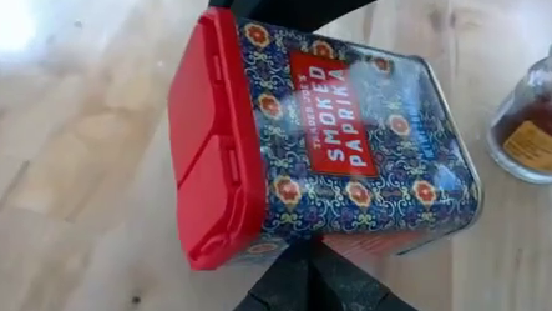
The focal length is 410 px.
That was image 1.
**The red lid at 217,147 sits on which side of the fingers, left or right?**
left

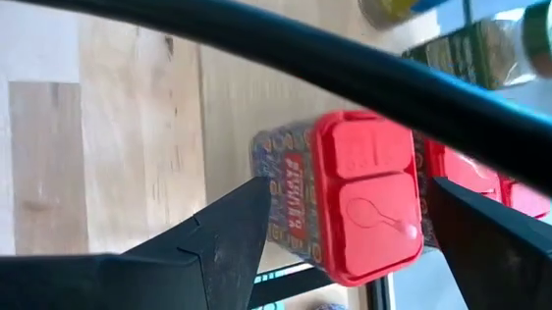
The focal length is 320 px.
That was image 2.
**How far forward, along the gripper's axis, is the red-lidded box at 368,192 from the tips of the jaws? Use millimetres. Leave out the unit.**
8

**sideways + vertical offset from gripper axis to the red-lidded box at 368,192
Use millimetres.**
8 right, 6 down

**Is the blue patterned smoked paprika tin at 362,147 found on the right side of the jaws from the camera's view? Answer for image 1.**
yes

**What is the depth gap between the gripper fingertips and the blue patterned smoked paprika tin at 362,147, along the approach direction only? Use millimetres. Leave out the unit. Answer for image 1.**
11

